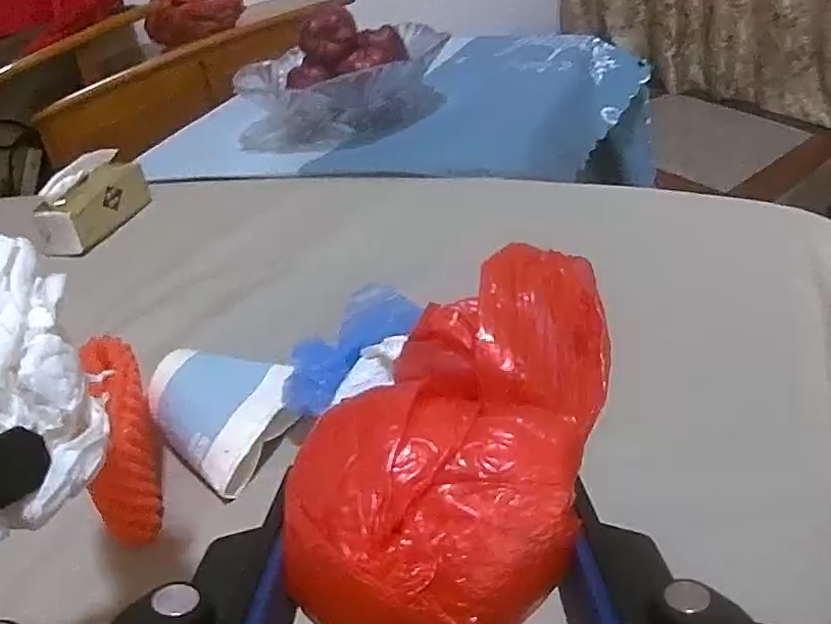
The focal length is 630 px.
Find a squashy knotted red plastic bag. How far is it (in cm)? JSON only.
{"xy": [431, 523], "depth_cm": 8.9}
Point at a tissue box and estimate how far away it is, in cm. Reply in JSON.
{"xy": [97, 191], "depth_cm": 59.6}
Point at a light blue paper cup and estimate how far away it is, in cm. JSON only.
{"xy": [215, 408], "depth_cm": 31.2}
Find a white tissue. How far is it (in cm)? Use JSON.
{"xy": [17, 371], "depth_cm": 14.9}
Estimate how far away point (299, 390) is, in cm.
30.8
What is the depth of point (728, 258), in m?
0.400
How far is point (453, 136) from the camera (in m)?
0.650
